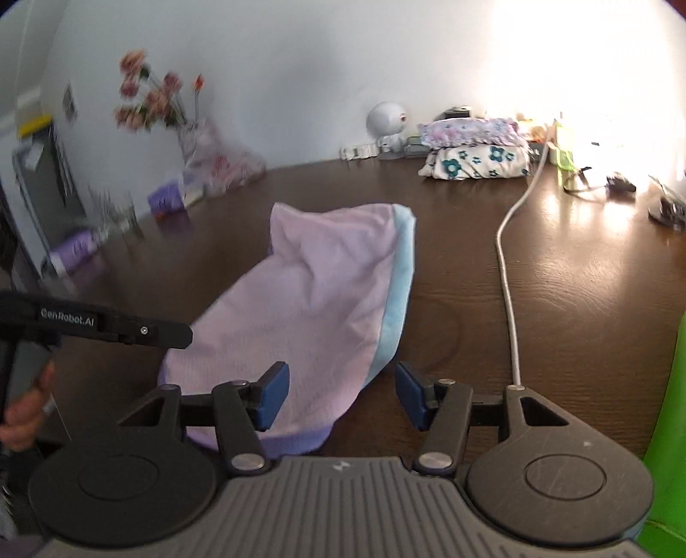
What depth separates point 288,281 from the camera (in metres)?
0.26

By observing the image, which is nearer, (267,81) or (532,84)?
(532,84)

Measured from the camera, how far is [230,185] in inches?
31.43

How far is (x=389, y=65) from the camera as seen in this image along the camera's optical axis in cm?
60.4

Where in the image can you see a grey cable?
[503, 275]

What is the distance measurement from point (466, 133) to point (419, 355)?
0.37 metres

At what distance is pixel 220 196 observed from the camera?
30.25 inches

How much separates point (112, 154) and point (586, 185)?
7.014 ft

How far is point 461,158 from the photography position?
1.401ft

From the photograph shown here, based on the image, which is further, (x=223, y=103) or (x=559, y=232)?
(x=223, y=103)

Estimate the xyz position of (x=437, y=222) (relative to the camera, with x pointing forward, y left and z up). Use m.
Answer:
(0.337, -0.102, 0.074)

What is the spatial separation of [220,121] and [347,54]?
510mm

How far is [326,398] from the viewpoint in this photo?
0.541 feet

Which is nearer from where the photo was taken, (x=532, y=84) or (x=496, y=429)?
(x=496, y=429)

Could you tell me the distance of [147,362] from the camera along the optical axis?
0.783 ft

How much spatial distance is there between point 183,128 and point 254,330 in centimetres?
97.7

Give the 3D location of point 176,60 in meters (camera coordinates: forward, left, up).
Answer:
(0.825, 0.613, 0.842)

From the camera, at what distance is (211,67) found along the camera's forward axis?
795mm
